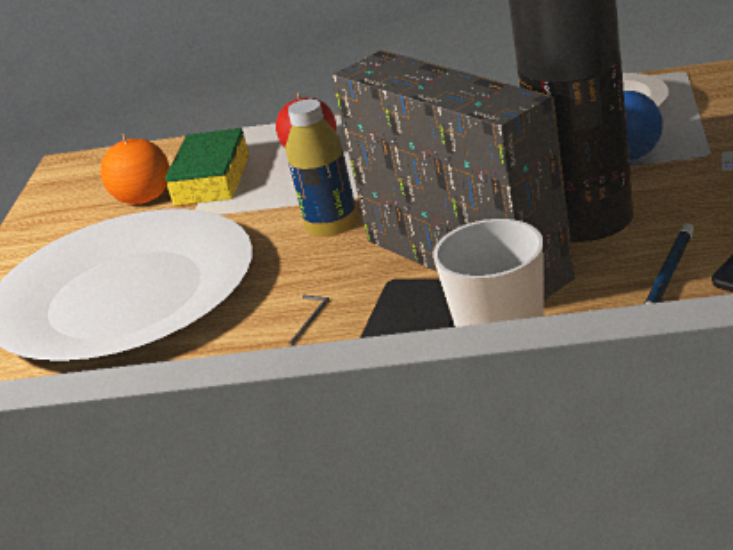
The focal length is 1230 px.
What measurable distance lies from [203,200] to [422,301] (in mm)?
341

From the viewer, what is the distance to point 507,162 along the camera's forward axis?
93.8cm

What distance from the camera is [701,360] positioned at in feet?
1.468

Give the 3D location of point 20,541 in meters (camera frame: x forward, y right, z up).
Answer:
(0.521, -0.145, -0.112)

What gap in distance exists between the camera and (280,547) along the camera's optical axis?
0.513 meters

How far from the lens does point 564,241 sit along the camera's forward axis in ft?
3.323

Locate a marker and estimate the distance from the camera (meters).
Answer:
(669, 264), 1.010 meters

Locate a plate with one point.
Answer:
[118,283]

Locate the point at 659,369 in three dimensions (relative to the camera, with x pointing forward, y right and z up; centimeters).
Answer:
(45.1, 10.9, -3.5)

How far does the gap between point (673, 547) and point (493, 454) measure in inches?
3.53

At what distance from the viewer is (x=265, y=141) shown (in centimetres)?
138.6

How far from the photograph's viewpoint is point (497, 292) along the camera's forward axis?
2.830 feet

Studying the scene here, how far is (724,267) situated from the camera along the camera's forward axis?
0.995m

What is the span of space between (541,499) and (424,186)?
0.574 metres

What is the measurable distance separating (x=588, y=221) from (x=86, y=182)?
0.597m

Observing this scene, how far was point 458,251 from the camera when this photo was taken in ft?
3.023
